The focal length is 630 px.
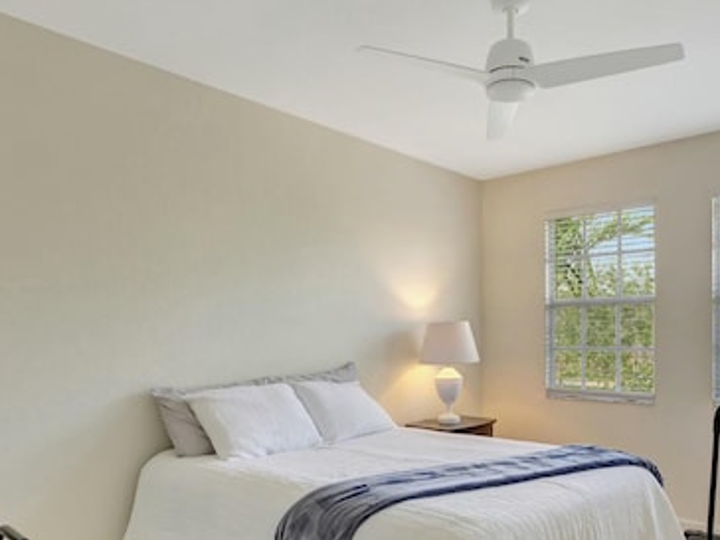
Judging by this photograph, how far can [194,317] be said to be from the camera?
3570 mm

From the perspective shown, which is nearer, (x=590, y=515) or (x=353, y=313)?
(x=590, y=515)

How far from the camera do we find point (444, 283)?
5051 millimetres

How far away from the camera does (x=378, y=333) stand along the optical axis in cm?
454

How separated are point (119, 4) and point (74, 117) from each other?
62 cm

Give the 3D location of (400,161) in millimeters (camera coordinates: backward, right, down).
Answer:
(-4804, 322, -804)

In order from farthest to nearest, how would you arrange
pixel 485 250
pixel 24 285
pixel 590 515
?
pixel 485 250, pixel 24 285, pixel 590 515

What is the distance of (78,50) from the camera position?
10.8ft

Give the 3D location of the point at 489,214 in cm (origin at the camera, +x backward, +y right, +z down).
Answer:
(-540, 113, -47)

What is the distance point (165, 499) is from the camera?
9.86ft

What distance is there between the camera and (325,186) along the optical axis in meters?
4.29

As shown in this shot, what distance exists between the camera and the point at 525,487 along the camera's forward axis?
7.71 ft

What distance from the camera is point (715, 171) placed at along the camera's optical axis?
3.97m

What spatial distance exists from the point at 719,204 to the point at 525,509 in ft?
9.49

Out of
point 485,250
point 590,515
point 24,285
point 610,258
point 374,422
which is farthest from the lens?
point 485,250

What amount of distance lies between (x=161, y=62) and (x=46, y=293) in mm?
1282

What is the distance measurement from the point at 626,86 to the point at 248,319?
2.50 meters

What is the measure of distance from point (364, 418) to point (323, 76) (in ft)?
6.30

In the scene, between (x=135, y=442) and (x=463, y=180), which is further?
(x=463, y=180)

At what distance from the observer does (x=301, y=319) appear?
408 cm

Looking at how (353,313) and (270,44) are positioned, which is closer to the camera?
(270,44)

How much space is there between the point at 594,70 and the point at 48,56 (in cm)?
244

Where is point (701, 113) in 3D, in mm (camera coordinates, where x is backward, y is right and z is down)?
(-3678, 2086, -960)
